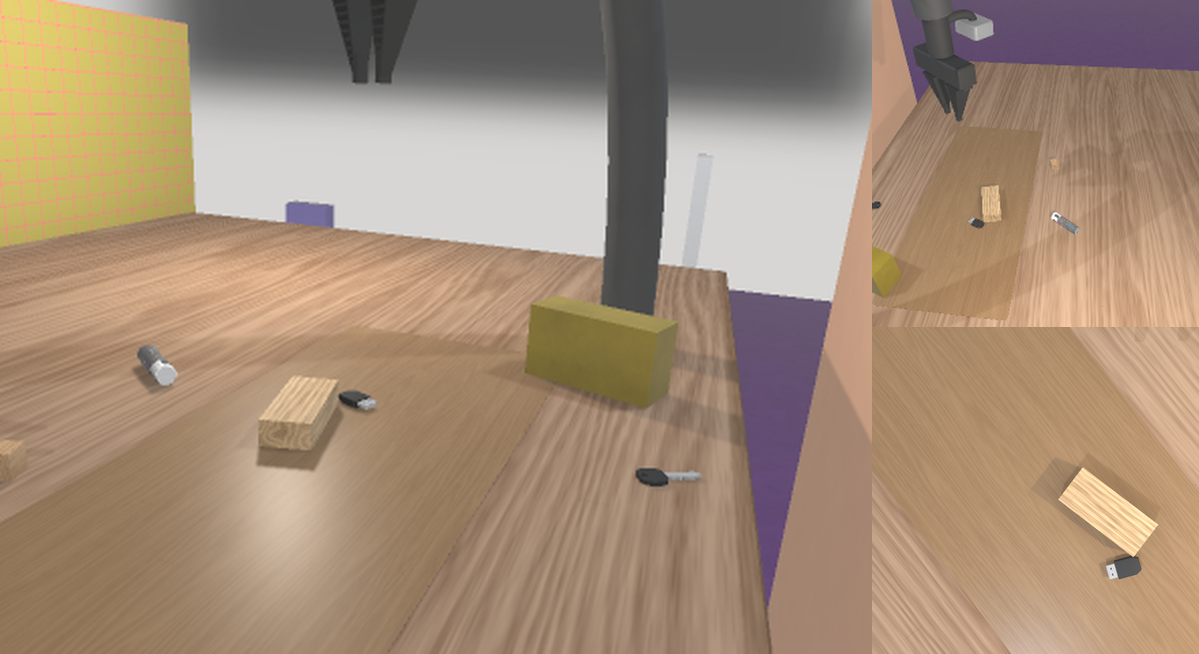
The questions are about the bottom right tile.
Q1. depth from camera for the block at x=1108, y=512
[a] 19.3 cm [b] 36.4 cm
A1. [b] 36.4 cm

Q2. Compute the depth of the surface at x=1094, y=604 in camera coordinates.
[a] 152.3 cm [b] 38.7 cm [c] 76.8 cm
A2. [b] 38.7 cm

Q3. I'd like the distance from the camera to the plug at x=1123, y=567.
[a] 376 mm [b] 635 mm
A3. [a] 376 mm

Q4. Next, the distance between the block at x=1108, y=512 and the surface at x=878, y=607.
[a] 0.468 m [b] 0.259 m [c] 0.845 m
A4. [b] 0.259 m

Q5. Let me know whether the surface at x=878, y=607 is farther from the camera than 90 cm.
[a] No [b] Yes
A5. [a] No

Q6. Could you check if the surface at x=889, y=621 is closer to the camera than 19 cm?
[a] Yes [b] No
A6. [b] No

